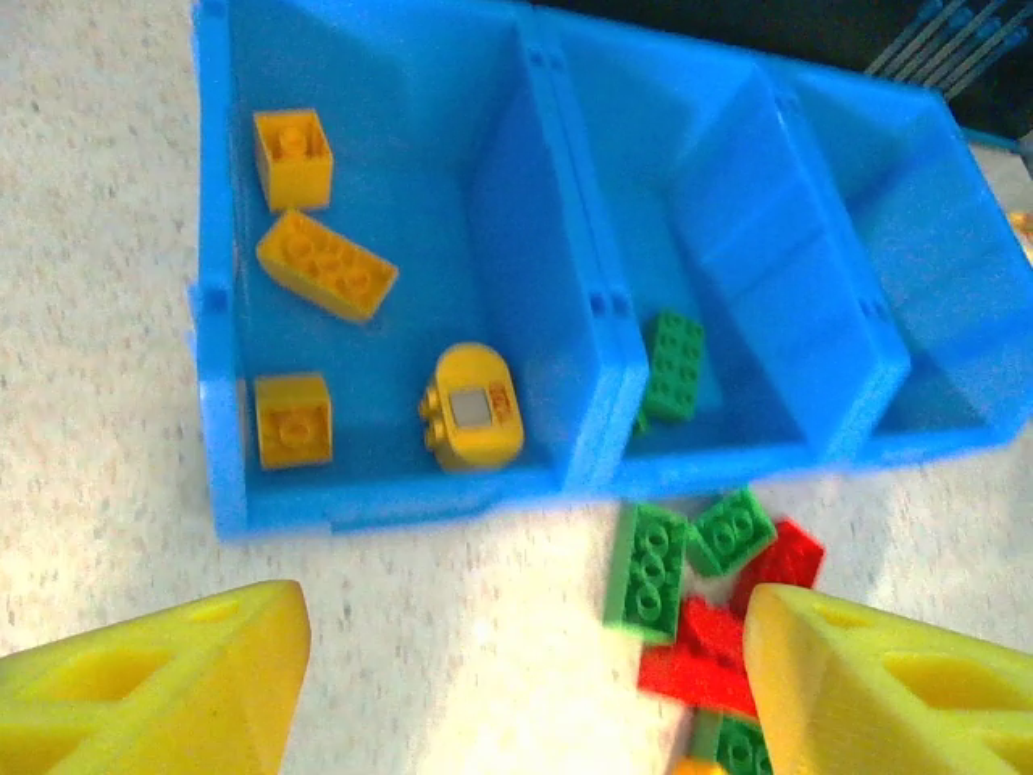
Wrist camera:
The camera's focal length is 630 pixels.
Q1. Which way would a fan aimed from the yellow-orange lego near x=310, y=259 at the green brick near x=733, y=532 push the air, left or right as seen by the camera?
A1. right

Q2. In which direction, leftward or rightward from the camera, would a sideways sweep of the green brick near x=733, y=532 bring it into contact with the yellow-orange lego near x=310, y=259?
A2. leftward

